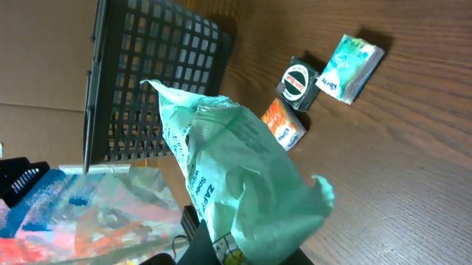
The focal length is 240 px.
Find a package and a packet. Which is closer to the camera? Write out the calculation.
Package: at (358, 55), depth ≈ 28.1 cm
Packet: at (279, 118), depth ≈ 38.1 cm
Comparison: 28.1 < 38.1
Closer: package
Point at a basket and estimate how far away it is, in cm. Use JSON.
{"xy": [159, 43], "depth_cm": 47.0}
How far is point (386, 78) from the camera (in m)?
0.282
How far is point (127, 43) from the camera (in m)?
0.437
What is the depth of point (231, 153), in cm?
8.0
